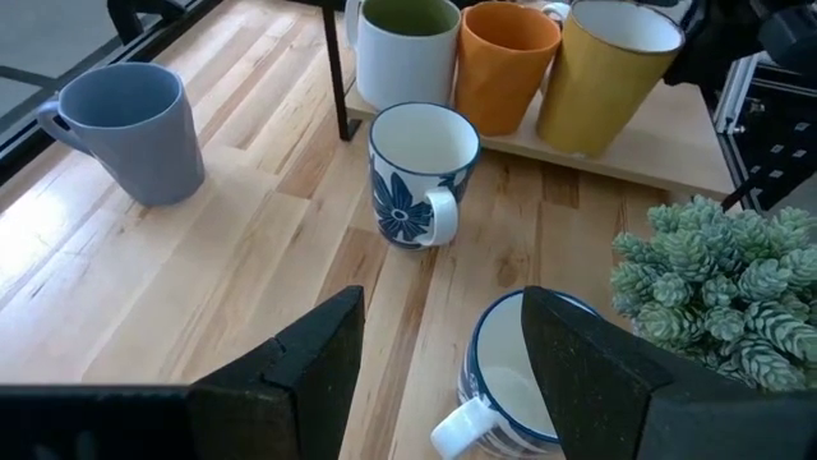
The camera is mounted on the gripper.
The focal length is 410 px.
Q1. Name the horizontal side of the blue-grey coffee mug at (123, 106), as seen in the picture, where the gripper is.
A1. right

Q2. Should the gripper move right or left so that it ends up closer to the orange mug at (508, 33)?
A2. right

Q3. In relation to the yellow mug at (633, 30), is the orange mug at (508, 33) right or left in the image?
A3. left

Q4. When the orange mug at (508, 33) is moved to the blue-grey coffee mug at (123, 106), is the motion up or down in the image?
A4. down

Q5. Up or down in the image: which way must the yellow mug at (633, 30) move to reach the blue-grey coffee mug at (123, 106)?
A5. down

